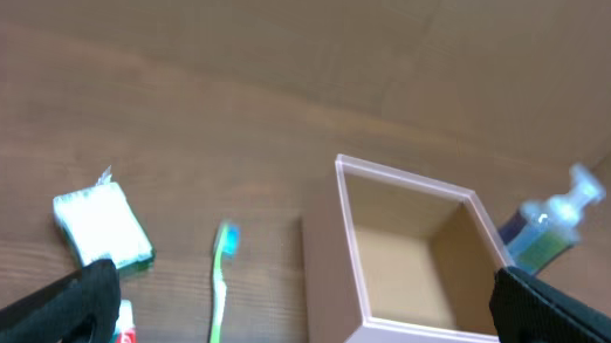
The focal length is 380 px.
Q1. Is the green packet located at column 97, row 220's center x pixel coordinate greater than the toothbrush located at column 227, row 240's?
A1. no

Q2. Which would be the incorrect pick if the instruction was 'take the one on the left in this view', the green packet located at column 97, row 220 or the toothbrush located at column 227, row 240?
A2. the toothbrush

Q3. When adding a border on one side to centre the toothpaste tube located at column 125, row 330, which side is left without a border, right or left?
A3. right

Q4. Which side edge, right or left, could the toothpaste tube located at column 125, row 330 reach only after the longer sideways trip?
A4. right

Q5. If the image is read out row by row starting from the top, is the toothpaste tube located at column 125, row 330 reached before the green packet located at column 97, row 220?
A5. no

